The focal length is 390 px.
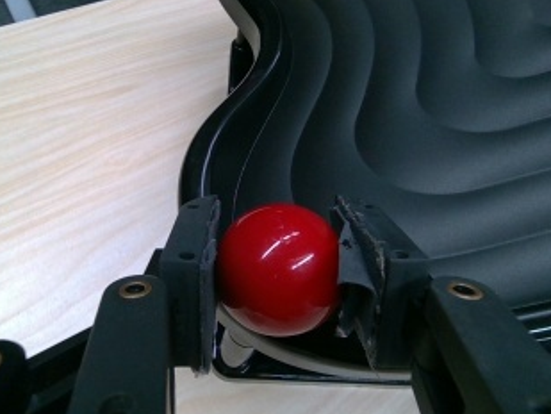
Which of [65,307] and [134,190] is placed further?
[134,190]

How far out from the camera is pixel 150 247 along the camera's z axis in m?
0.23

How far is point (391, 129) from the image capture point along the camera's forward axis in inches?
7.50

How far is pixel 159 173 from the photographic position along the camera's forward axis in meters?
0.26

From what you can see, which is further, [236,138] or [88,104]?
[88,104]

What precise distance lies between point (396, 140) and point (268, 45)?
74mm

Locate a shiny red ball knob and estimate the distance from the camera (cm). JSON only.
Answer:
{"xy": [279, 268], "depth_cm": 8.8}

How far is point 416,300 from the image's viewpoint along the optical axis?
0.254 ft

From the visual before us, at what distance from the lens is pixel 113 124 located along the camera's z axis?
27.8 centimetres

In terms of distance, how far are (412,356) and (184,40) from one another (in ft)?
1.09

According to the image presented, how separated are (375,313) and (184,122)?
0.24 m

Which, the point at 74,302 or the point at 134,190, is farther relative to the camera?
the point at 134,190

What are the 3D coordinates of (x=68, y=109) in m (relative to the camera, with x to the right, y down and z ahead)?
(-0.155, -0.073, 0.277)

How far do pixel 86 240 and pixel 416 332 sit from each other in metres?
0.21

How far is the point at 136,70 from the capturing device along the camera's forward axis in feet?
1.01

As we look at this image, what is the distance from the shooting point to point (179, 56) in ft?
1.07

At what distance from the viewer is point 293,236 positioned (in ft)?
0.30

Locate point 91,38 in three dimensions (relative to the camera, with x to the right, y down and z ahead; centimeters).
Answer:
(-15.7, -14.5, 31.9)
